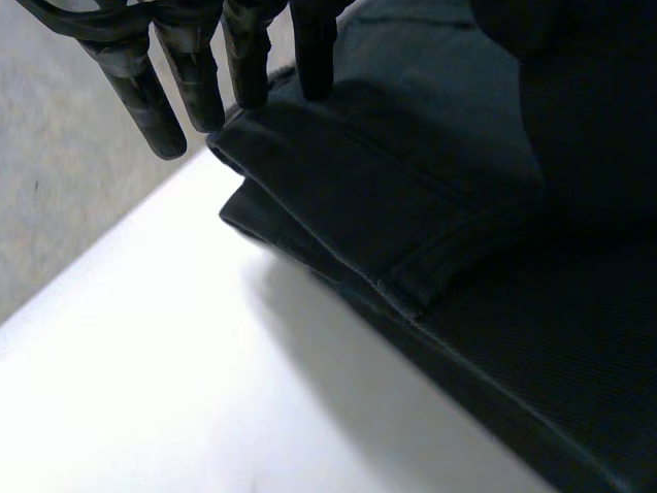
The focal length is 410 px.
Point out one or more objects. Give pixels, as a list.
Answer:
- folded hem (390, 216)

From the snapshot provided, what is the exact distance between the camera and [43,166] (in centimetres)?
51.0

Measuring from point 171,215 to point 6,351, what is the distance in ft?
0.708

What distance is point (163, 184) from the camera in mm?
580

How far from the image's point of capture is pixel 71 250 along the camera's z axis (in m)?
0.552

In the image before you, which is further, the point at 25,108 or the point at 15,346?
the point at 25,108

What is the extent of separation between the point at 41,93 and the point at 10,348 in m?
0.302

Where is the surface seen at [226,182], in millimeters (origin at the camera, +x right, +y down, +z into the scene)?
(-103, -65, 410)

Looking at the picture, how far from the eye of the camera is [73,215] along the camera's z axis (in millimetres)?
542

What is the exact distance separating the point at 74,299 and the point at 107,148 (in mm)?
230

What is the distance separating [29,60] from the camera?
0.475 meters

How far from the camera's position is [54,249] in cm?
54.1

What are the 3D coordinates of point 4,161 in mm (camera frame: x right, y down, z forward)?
(-394, -104, 490)

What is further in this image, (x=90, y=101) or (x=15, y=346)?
(x=90, y=101)

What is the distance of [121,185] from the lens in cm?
56.0

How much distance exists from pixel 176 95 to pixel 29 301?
341mm

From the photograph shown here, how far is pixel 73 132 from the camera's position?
0.516m
